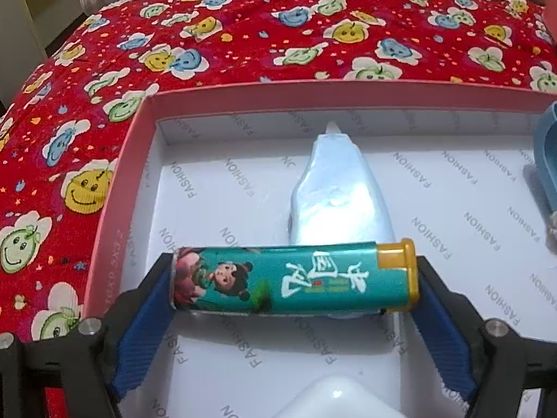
is the teal lighter less than 1 cm across
(yes/no)
no
left or right: which way must the teal lighter shift to be centred horizontally in the frame?
left
